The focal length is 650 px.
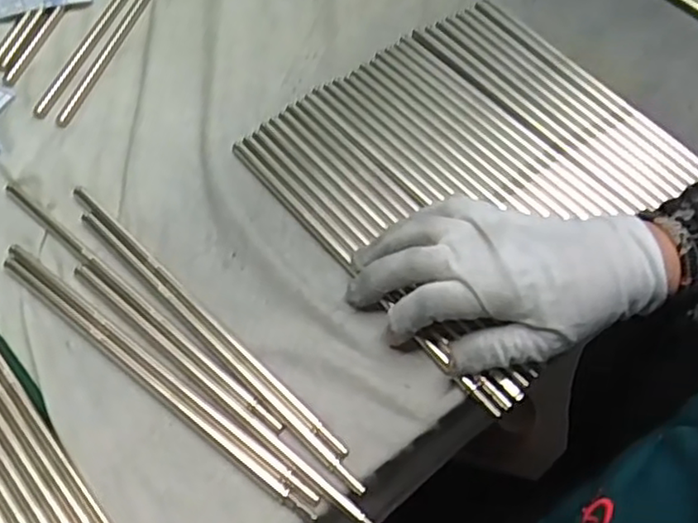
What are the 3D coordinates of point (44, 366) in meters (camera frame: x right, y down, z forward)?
(-0.171, 0.059, 0.361)

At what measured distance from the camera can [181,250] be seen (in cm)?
39.7

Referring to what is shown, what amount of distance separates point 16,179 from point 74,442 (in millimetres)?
179

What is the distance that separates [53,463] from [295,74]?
0.980ft

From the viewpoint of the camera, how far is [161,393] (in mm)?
353

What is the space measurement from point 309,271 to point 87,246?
138mm

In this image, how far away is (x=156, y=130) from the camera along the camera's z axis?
439mm

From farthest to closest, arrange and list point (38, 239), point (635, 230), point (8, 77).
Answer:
1. point (8, 77)
2. point (38, 239)
3. point (635, 230)

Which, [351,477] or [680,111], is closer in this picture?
[351,477]

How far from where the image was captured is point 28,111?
1.462ft

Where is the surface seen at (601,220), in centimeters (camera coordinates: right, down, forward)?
(14.2, -2.3, 37.4)

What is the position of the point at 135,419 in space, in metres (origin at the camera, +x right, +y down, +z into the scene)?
(-0.115, 0.085, 0.348)

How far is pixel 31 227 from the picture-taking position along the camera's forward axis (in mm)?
401

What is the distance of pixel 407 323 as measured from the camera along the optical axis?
1.145 ft

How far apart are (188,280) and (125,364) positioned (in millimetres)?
61

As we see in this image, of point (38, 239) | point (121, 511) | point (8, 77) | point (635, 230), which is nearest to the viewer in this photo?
point (121, 511)

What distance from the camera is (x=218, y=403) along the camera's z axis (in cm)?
35.0

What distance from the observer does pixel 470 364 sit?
0.351 metres

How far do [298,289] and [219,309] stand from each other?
4.7cm

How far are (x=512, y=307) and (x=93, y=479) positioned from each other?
233 millimetres

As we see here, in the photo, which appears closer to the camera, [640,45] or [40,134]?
[40,134]

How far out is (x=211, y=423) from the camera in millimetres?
346

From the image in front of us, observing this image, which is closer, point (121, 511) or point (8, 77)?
point (121, 511)
